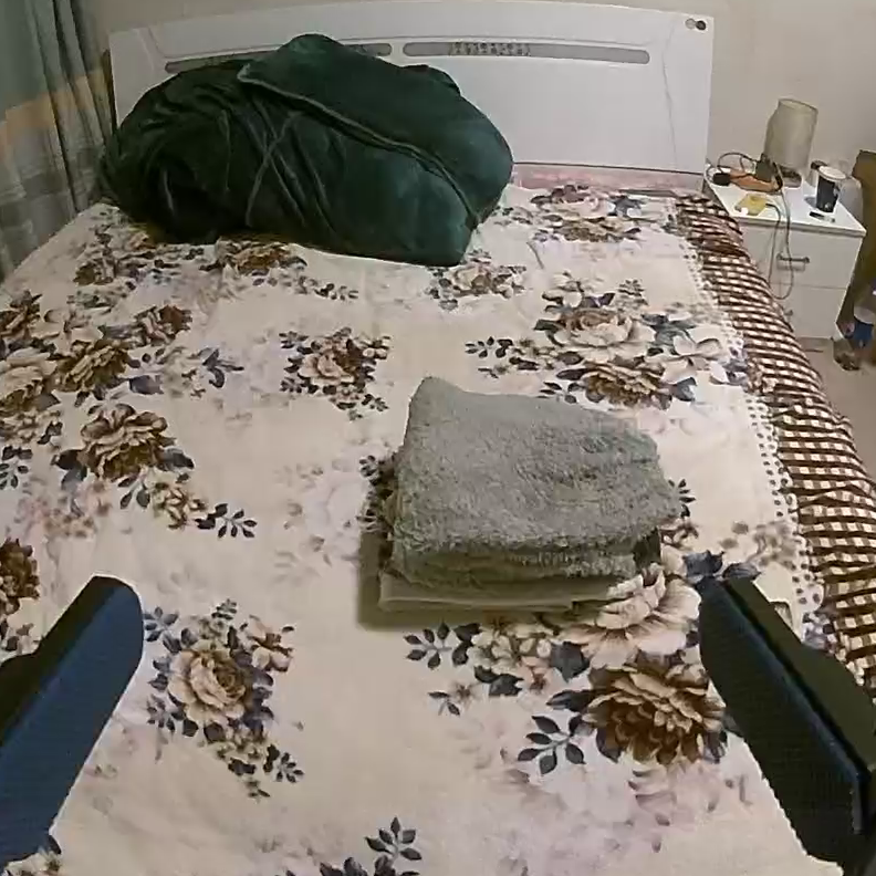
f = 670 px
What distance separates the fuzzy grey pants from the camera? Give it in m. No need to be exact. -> The camera is 0.70 meters from the fuzzy grey pants.
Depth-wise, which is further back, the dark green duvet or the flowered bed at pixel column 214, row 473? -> Probably the dark green duvet.
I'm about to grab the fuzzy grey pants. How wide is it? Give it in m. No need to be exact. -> Probably around 0.29 meters.
